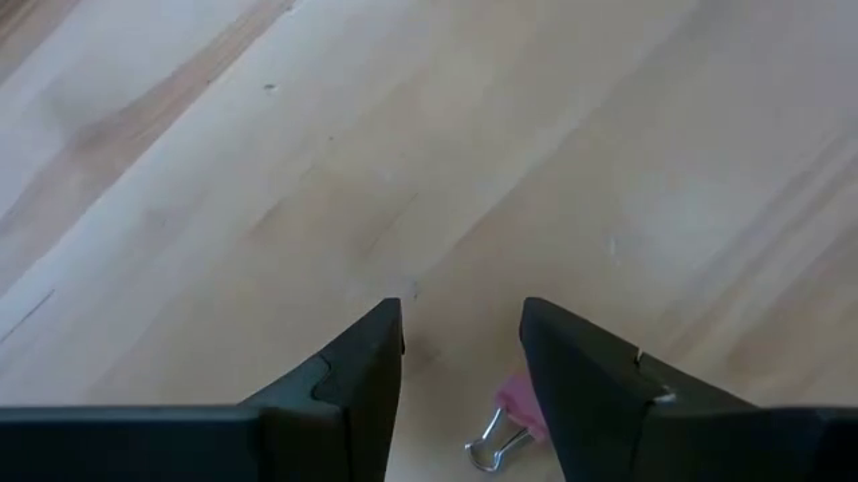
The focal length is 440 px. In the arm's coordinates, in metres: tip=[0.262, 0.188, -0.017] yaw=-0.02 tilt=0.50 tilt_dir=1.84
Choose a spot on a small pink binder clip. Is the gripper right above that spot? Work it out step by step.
Small pink binder clip: pixel (503, 417)
Going straight down, the gripper lands at: (471, 320)
Error right in the picture ≈ 0.007 m
Error up in the picture ≈ -0.023 m
Picture right, in the arm's axes = (cos(yaw), sin(yaw)) = (cos(-0.02), sin(-0.02)) = (1.000, -0.020)
Picture up, in the arm's axes = (-sin(yaw), cos(yaw)) = (0.020, 1.000)
Move = error right × picture right + error up × picture up = 0.007 × (1.000, -0.020) + (-0.023) × (0.020, 1.000) = (0.007, -0.023) m
Target = tip + move = (0.262, 0.188) + (0.007, -0.023) = (0.269, 0.165) m
Distance to move = √(0.007² + (-0.023)²) = 0.024 m
Lined up (within 0.02 m)? 0.024 ≥ 0.02, so no
